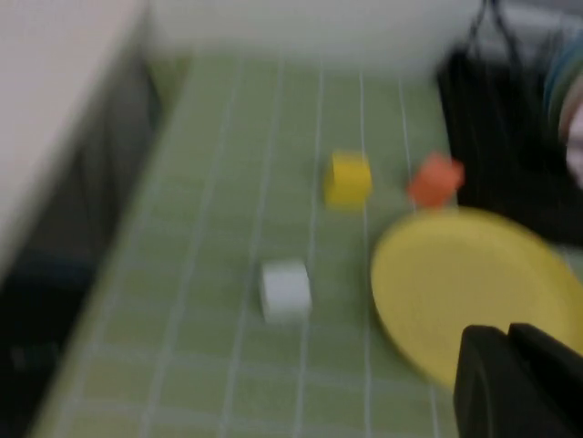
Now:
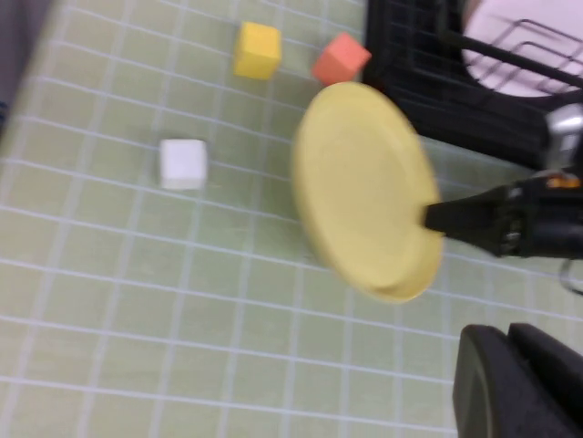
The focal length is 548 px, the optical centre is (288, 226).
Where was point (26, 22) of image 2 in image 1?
[118, 190]
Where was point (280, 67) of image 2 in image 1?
[372, 195]
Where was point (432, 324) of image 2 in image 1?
out of view
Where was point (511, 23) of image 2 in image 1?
out of view
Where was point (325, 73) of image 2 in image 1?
[420, 197]
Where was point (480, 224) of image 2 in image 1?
out of view
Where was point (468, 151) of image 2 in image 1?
out of view
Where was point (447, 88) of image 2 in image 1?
[556, 199]
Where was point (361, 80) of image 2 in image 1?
[458, 201]
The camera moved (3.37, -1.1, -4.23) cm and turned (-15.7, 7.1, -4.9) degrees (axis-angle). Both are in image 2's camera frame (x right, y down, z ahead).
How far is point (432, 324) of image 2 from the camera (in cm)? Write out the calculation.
In image 1: out of view, so can't triangulate
Depth: about 51.0 cm
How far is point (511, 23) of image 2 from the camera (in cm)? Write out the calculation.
In image 1: out of view, so can't triangulate
Depth: about 57.5 cm
